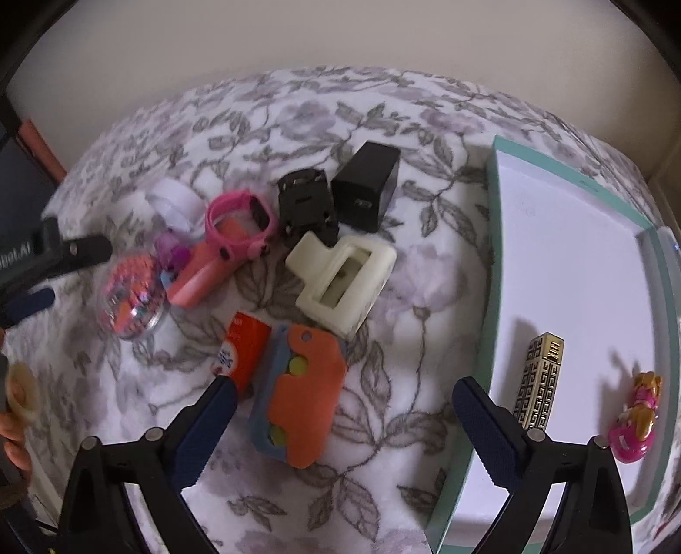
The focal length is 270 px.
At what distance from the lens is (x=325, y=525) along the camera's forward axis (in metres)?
0.098

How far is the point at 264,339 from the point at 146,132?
46.3 centimetres

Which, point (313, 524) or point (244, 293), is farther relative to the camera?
point (244, 293)

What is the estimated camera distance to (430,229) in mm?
174

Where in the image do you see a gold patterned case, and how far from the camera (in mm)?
(539, 381), 102 mm

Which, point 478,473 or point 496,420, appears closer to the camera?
point 496,420

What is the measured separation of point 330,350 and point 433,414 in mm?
66

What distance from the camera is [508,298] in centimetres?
14.4

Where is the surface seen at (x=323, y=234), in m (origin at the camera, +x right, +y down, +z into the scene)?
(-0.010, -0.024, 0.151)

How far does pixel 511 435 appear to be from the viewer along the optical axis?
0.059m

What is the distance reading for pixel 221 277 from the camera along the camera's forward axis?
16.1 cm

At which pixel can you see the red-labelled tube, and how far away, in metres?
(243, 353), 0.129 metres

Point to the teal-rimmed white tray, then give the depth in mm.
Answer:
(571, 283), 143 mm

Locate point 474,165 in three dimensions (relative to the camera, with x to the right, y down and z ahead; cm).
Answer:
(11.7, -10.1, 20.1)

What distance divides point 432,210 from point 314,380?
139 millimetres

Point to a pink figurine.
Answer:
(637, 416)

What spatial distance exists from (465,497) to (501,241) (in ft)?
0.475

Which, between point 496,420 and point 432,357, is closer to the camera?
point 496,420

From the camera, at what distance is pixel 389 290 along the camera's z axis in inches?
6.19

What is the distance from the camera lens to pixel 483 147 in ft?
0.696

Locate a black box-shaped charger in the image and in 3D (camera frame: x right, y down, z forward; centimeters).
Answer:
(367, 187), at (1.5, -5.0, 14.4)

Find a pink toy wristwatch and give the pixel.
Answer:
(241, 224)

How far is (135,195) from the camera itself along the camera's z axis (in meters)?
0.233
